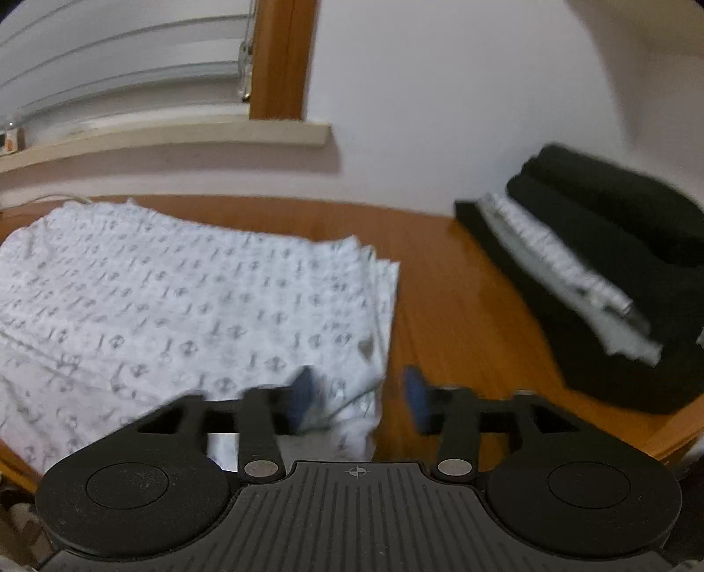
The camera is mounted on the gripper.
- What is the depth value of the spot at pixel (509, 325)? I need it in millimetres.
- 271 mm.
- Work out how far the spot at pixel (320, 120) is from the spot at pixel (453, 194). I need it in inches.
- 9 in.
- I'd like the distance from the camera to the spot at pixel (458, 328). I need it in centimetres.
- 26 cm.
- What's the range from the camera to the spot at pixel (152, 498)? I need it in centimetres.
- 4 cm.
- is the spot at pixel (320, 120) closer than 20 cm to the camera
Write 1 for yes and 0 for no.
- 0
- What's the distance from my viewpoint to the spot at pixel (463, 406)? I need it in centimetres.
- 8 cm.
